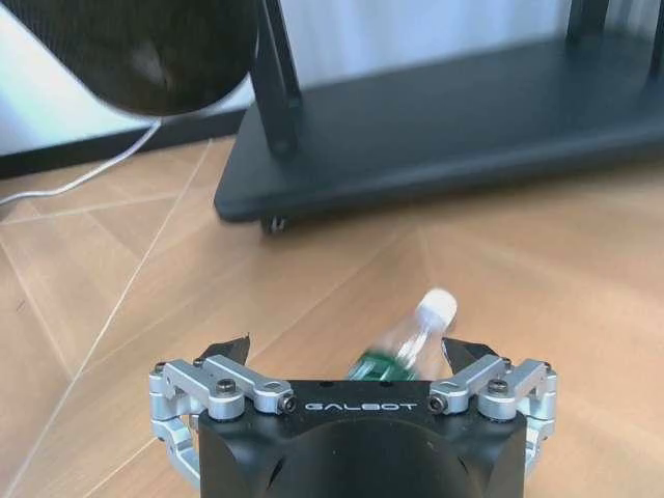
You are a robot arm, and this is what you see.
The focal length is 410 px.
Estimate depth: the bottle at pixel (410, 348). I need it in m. roughly 0.328 m
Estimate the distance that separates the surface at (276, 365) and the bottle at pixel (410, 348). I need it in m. roughly 0.143 m
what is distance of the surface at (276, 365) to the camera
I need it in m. roughly 0.402 m
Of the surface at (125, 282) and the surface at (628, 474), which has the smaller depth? the surface at (628, 474)
